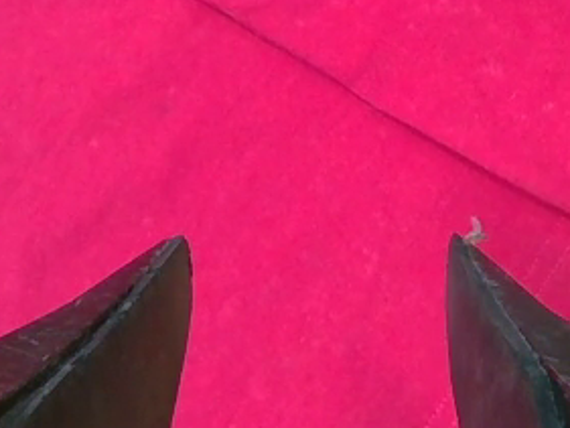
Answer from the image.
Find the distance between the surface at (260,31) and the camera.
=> 27.3 cm
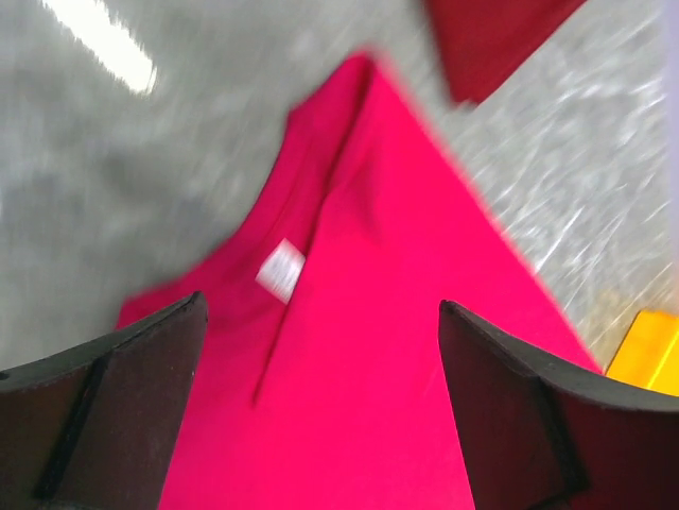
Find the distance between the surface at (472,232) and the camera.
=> 36.3 cm
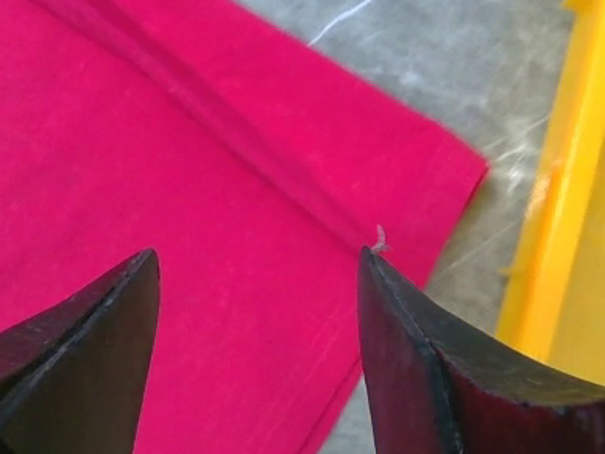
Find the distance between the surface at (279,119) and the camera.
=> 27.7 cm
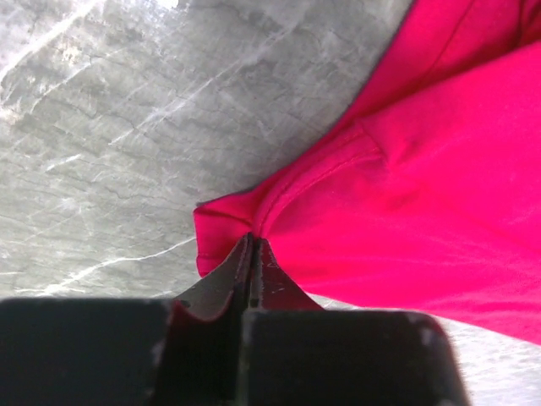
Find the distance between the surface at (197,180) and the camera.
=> 14.6 cm
